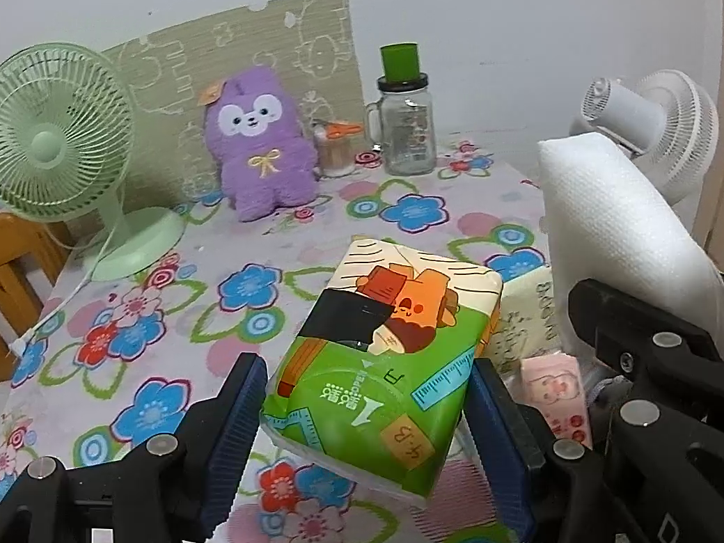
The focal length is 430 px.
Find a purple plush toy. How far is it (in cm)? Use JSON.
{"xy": [260, 142], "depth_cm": 55.9}
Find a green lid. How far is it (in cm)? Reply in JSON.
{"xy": [400, 64], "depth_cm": 54.2}
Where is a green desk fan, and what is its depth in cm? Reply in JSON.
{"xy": [51, 142], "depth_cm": 36.5}
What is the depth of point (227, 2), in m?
0.55
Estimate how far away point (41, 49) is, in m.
0.33
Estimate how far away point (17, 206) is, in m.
0.40
